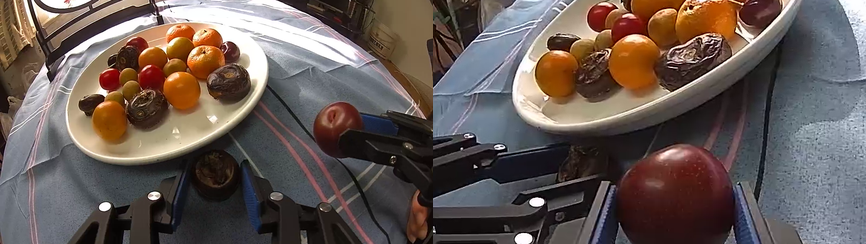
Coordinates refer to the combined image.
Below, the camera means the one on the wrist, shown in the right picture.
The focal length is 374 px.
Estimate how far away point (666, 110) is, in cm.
19.7
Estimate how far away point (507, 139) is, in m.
0.30
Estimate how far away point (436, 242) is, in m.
0.12
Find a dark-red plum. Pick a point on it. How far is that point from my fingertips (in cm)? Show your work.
Where the fingertips would meet: pixel (679, 201), depth ≈ 12.9 cm
Dark-red plum: pixel (674, 211), depth ≈ 10.8 cm
Forward = object depth - fingertip depth = 10.8 - 12.9 = -2.1 cm
Right of the fingertips ≈ -0.2 cm
Down from the fingertips ≈ -0.2 cm
Distance = √(forward² + right² + down²) = √((-2.1)² + (-0.2)² + (-0.2)²) = 2.1 cm
